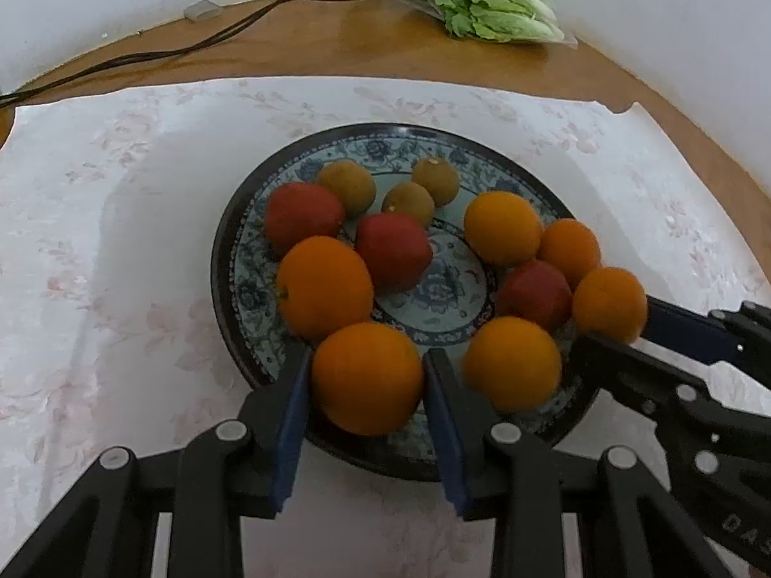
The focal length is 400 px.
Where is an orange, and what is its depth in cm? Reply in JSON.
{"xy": [366, 382], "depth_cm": 10.2}
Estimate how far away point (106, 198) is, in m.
0.17
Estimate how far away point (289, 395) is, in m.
0.09
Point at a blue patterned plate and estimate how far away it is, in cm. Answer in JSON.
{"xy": [222, 267], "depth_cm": 14.0}
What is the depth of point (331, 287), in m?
0.12
